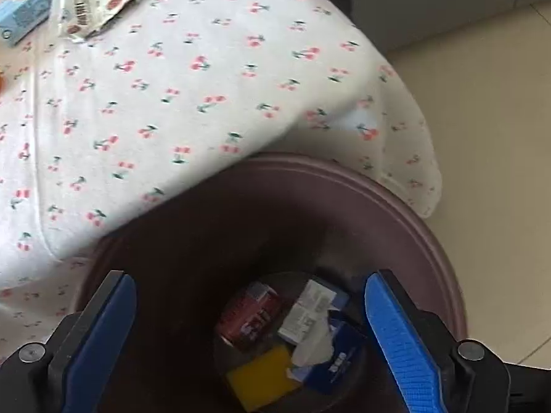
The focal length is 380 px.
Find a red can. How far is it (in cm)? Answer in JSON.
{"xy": [243, 320], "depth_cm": 42.6}
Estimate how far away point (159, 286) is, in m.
0.32
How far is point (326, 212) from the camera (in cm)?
28.9
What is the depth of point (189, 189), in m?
0.25
